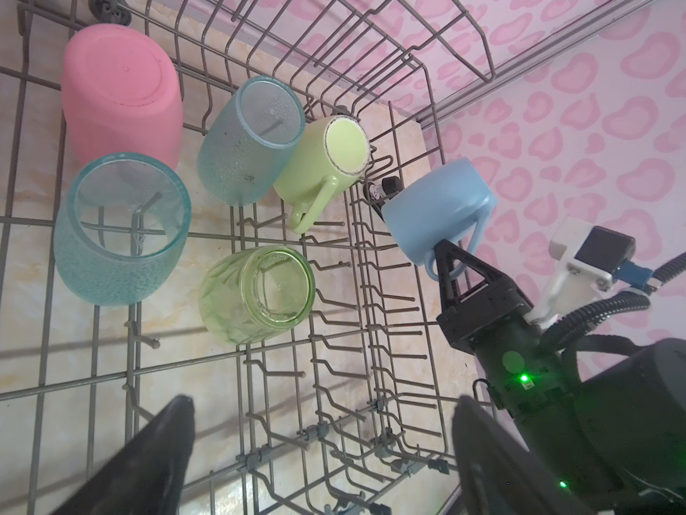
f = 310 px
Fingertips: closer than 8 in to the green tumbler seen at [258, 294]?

Yep

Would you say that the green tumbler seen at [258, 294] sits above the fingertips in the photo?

Yep

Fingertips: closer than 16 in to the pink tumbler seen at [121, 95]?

Yep

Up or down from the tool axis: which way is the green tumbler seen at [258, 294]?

Down

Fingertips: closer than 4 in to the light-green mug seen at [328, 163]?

Nope

